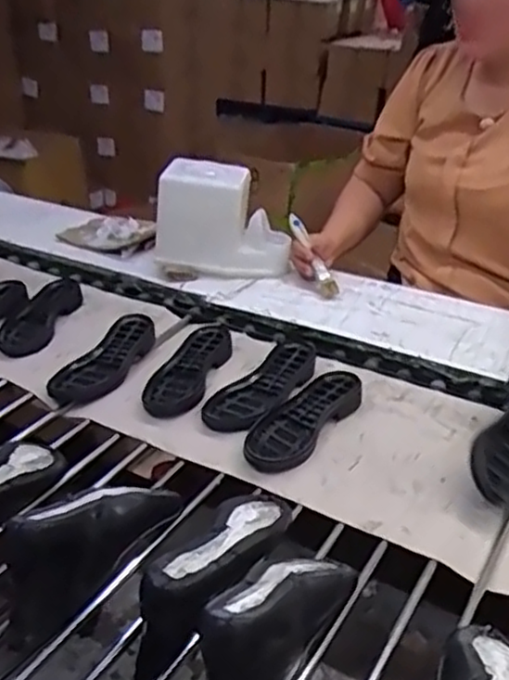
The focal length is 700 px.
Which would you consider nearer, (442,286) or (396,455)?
(396,455)

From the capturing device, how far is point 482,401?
3.551 feet

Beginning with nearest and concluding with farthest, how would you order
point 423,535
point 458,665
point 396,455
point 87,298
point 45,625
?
point 458,665 < point 45,625 < point 423,535 < point 396,455 < point 87,298

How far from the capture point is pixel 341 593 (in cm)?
68.3

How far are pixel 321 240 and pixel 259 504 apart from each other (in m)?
0.728

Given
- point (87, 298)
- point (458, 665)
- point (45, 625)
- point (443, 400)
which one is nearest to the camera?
point (458, 665)

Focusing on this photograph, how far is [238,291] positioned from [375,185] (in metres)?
0.413

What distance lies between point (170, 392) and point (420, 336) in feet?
1.428

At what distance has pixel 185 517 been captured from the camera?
83.4cm

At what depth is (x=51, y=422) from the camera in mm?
1003

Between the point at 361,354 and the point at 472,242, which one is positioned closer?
the point at 361,354

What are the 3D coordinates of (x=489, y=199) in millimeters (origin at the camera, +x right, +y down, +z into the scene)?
(404, -230, 1307)

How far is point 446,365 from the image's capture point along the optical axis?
44.23 inches

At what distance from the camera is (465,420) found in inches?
40.13

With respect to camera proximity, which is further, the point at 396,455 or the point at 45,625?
the point at 396,455

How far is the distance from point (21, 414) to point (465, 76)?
3.189ft

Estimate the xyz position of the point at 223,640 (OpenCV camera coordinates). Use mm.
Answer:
(-25, 253, 559)

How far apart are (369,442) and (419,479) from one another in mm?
95

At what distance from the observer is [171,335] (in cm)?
122.7

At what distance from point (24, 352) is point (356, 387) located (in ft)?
1.805

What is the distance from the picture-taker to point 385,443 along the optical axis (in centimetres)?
96.3

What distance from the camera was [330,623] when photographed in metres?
0.673

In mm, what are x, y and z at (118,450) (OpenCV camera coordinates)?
(-187, 152, 942)
